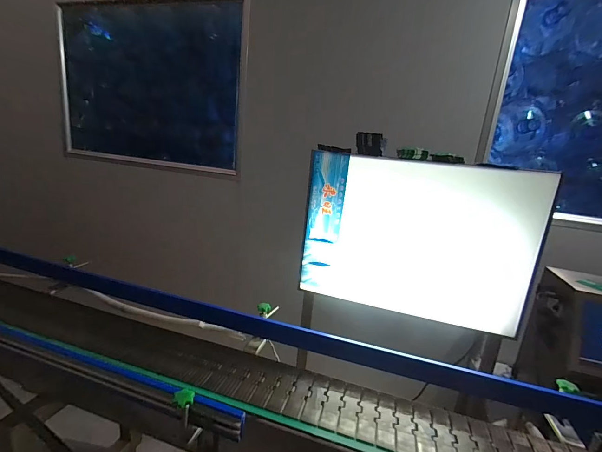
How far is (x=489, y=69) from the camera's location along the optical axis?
1092 millimetres

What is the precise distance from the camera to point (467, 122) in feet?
3.881

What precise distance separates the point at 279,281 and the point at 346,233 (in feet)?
2.007

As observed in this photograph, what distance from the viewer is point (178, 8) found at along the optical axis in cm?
167.3

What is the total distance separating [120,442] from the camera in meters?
1.106

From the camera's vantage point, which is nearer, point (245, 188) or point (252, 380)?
point (252, 380)

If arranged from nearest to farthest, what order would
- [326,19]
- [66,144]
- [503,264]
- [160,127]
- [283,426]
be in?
[283,426]
[503,264]
[326,19]
[66,144]
[160,127]

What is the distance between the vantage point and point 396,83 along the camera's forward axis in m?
1.320

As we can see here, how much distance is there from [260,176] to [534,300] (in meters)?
1.264

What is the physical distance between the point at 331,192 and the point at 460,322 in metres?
0.614

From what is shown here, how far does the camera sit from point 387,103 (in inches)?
53.73

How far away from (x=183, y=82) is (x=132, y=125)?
56.0 centimetres

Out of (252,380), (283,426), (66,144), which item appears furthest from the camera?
(66,144)

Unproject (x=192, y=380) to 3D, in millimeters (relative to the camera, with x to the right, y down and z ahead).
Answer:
(-253, 357, 710)

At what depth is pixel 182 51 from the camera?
1.816m

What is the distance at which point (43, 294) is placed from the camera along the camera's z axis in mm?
1055

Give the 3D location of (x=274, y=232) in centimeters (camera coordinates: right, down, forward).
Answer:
(-14.4, 3.6, 164.6)

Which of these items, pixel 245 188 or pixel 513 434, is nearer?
pixel 513 434

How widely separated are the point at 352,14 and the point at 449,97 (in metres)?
0.521

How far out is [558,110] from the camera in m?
1.409

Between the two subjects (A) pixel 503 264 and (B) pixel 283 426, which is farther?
(A) pixel 503 264

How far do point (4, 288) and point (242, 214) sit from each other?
966mm

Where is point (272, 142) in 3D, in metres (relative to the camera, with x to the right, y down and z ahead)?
(-0.140, -0.414, 1.527)
